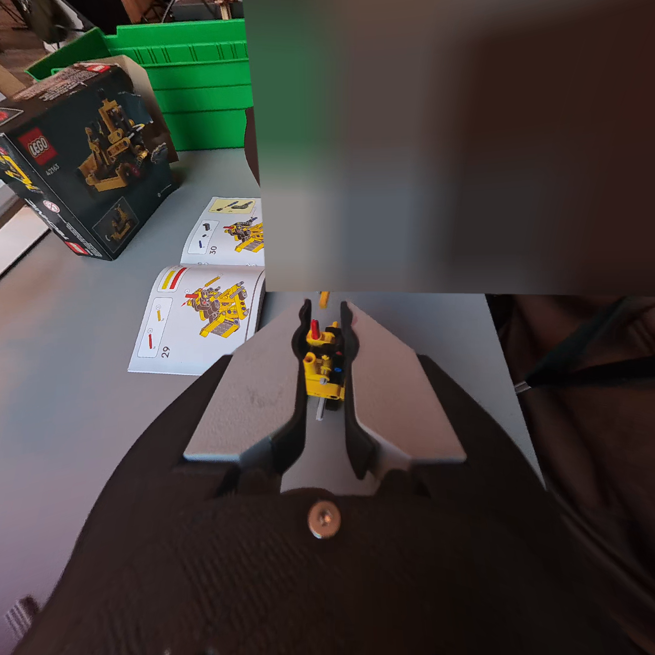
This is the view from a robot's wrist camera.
Give me the depth of the surface at column 530, row 405. [mm] Write numbers in words.

two hundred seventeen millimetres

From the camera's point of view, how much farther is the surface at column 443, row 368 than the surface at column 273, row 354, in mm? Write numbers in words.

one hundred twenty-three millimetres

the depth at the surface at column 323, row 446, in mm? Write numbers in words.

one hundred eighty-nine millimetres

For the log: distance between the surface at column 323, row 446 and the surface at column 443, row 368, in mm? Write numbers in words.

one hundred ten millimetres

Depth of the surface at column 98, row 289 from the viewer, in mm? Write numbers in words.

two hundred seventy-three millimetres

